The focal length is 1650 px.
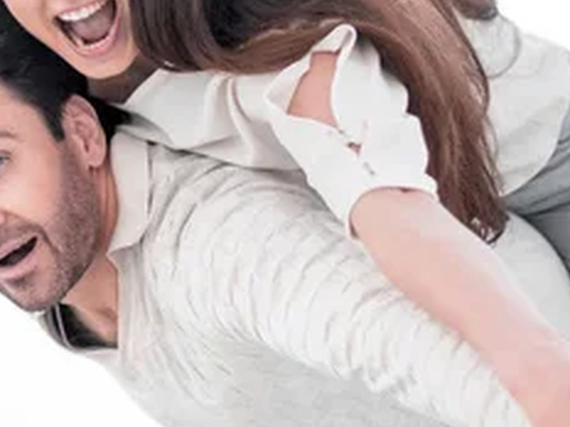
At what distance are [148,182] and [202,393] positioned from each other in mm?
225

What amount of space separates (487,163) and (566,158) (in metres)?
0.25

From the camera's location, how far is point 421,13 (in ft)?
5.45

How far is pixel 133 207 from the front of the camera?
5.56 ft

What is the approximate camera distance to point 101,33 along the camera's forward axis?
5.67ft

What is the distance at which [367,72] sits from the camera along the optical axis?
5.01 ft

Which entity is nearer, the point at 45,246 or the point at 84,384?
the point at 45,246

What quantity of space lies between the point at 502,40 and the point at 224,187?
19.1 inches

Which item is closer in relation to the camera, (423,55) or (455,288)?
(455,288)

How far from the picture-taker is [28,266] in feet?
5.55

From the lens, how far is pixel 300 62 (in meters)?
1.51

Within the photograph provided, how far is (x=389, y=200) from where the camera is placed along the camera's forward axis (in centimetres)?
137

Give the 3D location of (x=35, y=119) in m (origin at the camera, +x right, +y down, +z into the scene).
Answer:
(-0.27, -0.10, 1.75)

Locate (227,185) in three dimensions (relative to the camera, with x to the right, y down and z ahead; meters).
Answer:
(-0.06, -0.03, 1.60)

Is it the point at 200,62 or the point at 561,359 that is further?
the point at 200,62

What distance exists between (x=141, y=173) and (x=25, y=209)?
0.13 m

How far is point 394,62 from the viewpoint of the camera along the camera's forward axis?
159cm

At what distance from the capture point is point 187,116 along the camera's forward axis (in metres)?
1.68

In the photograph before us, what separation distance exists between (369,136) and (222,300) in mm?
201

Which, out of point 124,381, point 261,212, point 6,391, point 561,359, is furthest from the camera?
point 6,391

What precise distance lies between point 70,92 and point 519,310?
0.74 meters

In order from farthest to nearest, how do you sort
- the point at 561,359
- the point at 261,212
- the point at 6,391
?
the point at 6,391, the point at 261,212, the point at 561,359

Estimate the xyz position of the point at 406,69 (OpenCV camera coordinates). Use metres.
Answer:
(0.11, -0.14, 1.58)
